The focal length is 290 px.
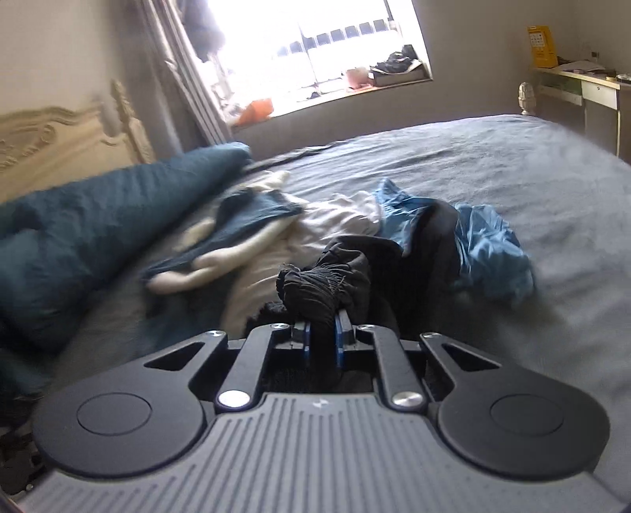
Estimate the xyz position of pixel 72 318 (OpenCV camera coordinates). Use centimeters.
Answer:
(-68.9, 19.4, 57.9)

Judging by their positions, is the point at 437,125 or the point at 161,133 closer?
the point at 437,125

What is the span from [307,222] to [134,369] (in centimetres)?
48.5

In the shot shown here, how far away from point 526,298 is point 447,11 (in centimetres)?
174.4

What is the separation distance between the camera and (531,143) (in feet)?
2.051

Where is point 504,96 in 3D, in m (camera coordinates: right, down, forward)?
(1.095, -0.908, 1.336)

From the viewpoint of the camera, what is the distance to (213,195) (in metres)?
1.087

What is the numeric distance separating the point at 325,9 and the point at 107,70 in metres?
1.630

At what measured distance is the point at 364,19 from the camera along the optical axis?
177.5 centimetres

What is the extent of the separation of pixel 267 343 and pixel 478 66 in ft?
6.203

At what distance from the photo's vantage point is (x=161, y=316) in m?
0.392

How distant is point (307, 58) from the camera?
1944 mm

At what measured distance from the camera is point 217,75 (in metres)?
1.876

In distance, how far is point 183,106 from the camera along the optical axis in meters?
1.693

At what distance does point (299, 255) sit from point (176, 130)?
1792mm

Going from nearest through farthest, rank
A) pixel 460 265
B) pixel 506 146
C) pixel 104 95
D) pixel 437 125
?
pixel 460 265 → pixel 506 146 → pixel 437 125 → pixel 104 95

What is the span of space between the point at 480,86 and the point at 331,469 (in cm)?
190.5

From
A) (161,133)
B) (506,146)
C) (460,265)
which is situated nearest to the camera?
(460,265)

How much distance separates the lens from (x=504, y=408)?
5.0 centimetres

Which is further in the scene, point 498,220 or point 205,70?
point 205,70

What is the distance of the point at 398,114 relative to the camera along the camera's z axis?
63.06 inches

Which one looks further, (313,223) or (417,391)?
(313,223)

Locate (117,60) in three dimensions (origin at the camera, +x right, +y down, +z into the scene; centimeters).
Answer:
(-130.2, -120.2, 124.3)
